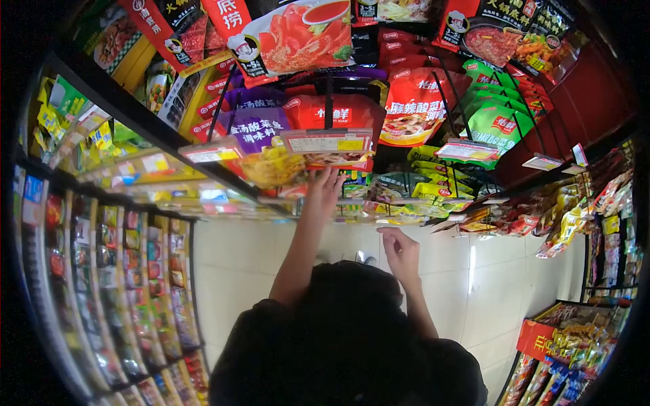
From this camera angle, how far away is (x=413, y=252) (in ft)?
1.303

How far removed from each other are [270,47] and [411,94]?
11.36 inches

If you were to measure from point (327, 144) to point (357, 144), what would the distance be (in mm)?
36

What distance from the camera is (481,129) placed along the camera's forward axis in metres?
0.355

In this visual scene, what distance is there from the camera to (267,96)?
33.5cm

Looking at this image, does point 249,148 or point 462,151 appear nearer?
point 462,151

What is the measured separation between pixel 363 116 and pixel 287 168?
212mm

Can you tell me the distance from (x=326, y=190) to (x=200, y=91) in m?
0.393

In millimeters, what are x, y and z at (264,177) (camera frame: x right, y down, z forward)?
(-157, -51, 469)

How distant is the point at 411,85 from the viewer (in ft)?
1.083

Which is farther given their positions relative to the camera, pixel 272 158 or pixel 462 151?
pixel 272 158

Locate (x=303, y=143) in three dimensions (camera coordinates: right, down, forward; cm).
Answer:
(-3.3, -6.5, 23.5)

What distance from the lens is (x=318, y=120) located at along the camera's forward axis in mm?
339

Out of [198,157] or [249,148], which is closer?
[198,157]

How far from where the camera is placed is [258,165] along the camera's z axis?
1.408 ft

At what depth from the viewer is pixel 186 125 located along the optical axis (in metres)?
0.315

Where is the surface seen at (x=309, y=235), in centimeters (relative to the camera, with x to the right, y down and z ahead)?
(-4.9, 8.2, 45.5)

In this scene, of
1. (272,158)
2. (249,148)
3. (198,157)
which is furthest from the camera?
(272,158)

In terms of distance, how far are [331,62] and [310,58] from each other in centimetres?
2.9

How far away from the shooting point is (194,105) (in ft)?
1.059

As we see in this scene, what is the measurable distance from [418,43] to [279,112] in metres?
0.330

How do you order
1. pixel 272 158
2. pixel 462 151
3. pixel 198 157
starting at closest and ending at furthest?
pixel 462 151 → pixel 198 157 → pixel 272 158

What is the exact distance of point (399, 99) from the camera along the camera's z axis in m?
0.370
